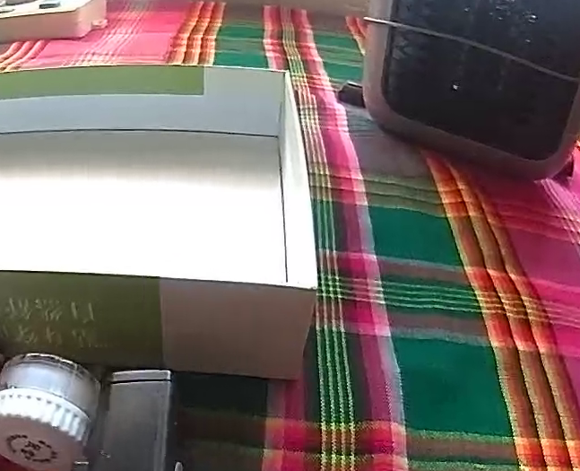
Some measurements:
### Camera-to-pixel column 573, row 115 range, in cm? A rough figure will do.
24

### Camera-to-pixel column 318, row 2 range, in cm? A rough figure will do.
54

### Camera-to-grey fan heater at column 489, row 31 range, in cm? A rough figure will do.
24

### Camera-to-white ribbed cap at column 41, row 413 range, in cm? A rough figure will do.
10

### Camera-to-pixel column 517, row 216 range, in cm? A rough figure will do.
25

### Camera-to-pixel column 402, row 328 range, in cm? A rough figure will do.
18

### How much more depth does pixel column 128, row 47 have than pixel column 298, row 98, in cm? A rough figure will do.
7

